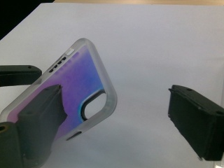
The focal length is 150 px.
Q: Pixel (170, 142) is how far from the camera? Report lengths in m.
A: 0.179 metres
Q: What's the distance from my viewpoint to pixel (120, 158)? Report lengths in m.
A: 0.180 metres
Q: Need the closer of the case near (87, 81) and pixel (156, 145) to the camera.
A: the case near (87, 81)
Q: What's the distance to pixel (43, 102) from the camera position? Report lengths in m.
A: 0.072 metres
